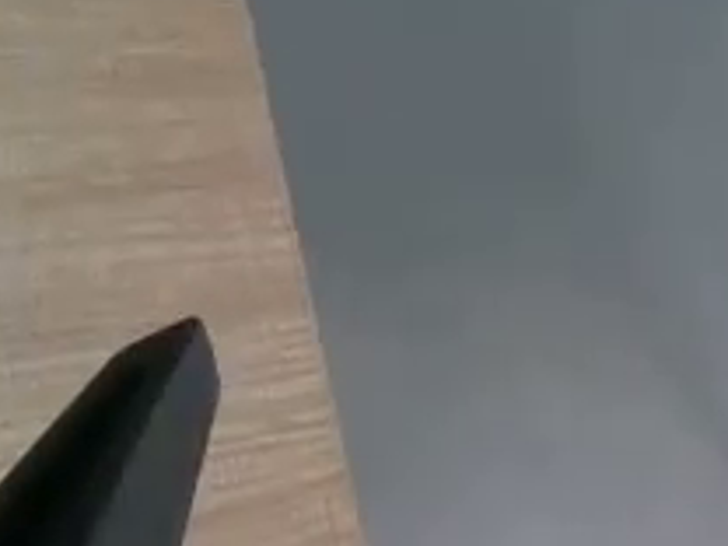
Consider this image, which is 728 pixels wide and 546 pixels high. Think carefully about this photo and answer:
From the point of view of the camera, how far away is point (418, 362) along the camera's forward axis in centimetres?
120.5

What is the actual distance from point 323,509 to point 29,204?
0.357ft

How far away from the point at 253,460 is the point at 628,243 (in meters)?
1.126

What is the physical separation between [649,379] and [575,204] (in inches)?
9.14

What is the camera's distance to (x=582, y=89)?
1.385 meters

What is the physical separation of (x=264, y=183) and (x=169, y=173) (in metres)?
0.027

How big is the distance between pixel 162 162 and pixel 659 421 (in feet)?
3.754

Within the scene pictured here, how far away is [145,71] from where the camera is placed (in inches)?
12.79

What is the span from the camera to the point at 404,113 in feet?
4.097

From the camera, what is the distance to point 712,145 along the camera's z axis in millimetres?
1484

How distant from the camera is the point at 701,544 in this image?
1.374 metres

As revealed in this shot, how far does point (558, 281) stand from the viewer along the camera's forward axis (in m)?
1.313

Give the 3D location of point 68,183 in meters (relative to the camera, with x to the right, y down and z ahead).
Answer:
(-0.072, -0.021, 0.309)

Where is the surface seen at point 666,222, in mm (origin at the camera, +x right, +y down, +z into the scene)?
(384, -65, 1418)

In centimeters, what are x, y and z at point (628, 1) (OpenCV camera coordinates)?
(33.6, -33.9, 144.6)

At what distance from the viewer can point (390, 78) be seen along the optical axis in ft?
4.098

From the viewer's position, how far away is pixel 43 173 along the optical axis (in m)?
0.306

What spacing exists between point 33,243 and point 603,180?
1.143 m
